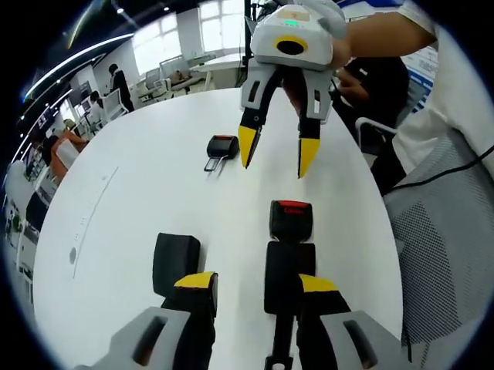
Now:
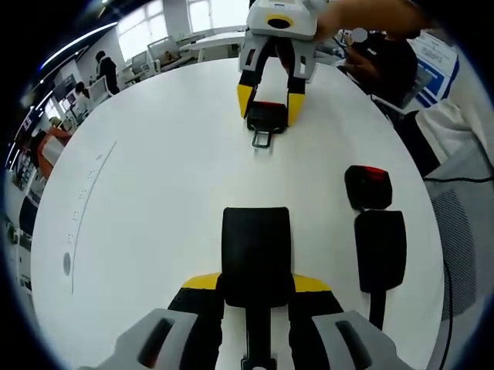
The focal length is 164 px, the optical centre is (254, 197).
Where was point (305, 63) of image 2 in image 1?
moved
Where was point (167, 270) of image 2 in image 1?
[136, 262]
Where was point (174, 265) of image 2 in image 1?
[140, 260]
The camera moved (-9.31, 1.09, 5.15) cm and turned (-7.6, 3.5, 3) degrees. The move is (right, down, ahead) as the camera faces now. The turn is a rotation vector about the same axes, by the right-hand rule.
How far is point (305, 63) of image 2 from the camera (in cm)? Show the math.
Same point in image 1: it moved, so can't triangulate
Depth ≈ 14.9 cm
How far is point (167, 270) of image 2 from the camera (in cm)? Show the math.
Same point in image 1: (136, 262)
Lens distortion: too large to triangulate
Depth ≈ 12.5 cm
